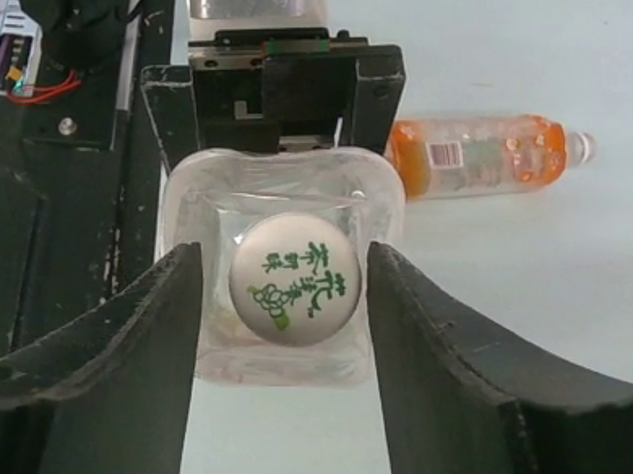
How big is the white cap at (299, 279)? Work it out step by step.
Actual size: about 3.0 cm
Edges: (229, 279), (361, 279)
Size in pixels = 361 - 229 = 132 px
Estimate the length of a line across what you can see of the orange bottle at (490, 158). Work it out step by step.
Actual size: about 6.7 cm
Edges: (488, 118), (492, 194)
Size in pixels = sqrt((492 - 488)^2 + (194 - 118)^2) = 76 px
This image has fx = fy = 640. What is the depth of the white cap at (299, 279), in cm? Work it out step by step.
Depth = focal length * actual size / size in pixels = 640 * 3.0 / 132 = 14.5 cm
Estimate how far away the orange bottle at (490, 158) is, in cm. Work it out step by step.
Depth = focal length * actual size / size in pixels = 640 * 6.7 / 76 = 56.4 cm
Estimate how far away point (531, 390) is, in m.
0.065
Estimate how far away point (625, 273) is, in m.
0.563
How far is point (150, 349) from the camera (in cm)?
9.7
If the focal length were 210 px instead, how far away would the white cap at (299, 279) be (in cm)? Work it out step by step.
Depth = focal length * actual size / size in pixels = 210 * 3.0 / 132 = 4.8 cm
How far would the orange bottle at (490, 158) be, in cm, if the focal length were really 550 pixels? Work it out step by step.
Depth = focal length * actual size / size in pixels = 550 * 6.7 / 76 = 48.5 cm
